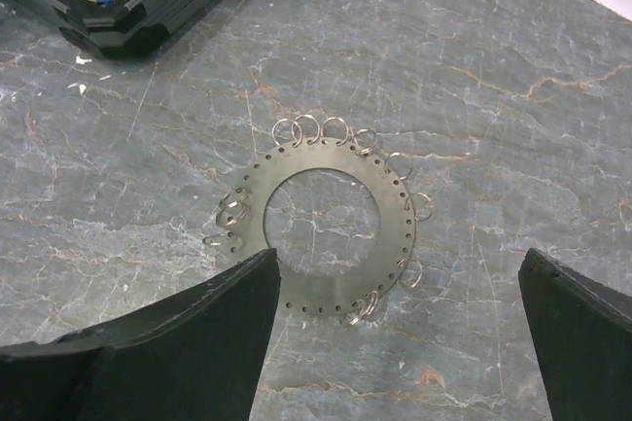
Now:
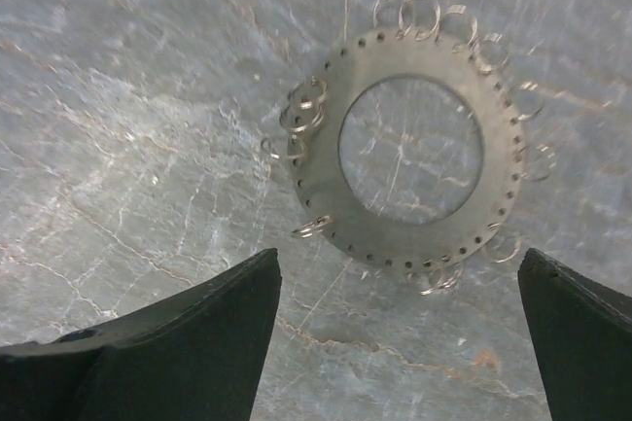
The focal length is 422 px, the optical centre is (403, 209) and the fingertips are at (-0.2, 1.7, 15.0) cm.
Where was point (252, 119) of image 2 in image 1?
[196, 226]
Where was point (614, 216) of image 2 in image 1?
[502, 233]
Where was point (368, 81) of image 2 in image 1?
[278, 180]
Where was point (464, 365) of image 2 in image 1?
[409, 385]
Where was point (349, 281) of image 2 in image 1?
[292, 333]
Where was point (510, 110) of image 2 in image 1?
[391, 175]
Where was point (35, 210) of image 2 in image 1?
[33, 331]
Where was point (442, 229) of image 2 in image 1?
[360, 274]
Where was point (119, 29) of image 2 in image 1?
[92, 188]
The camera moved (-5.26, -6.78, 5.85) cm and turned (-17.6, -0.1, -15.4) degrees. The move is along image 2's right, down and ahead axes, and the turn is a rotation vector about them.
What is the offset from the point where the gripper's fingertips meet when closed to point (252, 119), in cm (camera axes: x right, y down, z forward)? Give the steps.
Match in image 1: (196, 226)
Lens distortion: small
Corrected for the turn = (196, 226) rotated by (17.6, 0.1, 15.4) degrees = (206, 35)
Shift in y = 35 − 119 = -84 px
Pixels from centre = 35 − 209 = -174 px
Depth = (focal length × move down − pixels from centre × move ahead) / shift = (422 × (-6.78) − (-174) × 5.85) / (-84) = (-2861.16 − (-1017.9)) / (-84) = -1843.26 / (-84) = 21.9 cm
Right of the camera = (x − centre x) × depth / focal length = (252 − 403) × 21.9 / 422 = -7.8 cm
Down from the camera = (y − centre y) × depth / focal length = (119 − 209) × 21.9 / 422 = -4.7 cm
Offset = (right, down, depth) − fingertips = (-7.8, -4.7, 21.9) − (-0.2, 1.7, 15.0) = (-7.6, -6.4, 6.9) cm
Between the fingers? no
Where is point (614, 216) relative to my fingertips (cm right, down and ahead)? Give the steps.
Match in image 1: (502, 233)
Lens distortion: small
Corrected for the turn = (502, 233) rotated by (17.6, 0.1, 15.4) degrees = (512, 129)
Shift in x = 512 − 614 = -102 px
Pixels from centre = 512 − 403 = 109 px
Depth = (focal length × move right − pixels from centre × move ahead) / shift = (422 × (-5.26) − 109 × 5.85) / (-102) = (-2219.72 − 637.65) / (-102) = -2857.37 / (-102) = 28.0 cm
Right of the camera = (x − centre x) × depth / focal length = (614 − 403) × 28.0 / 422 = 14.0 cm
Down from the camera = (y − centre y) × depth / focal length = (216 − 209) × 28.0 / 422 = 0.5 cm
Offset = (right, down, depth) − fingertips = (14.0, 0.5, 28.0) − (-0.2, 1.7, 15.0) = (14.2, -1.2, 13.0) cm
Between the fingers? no
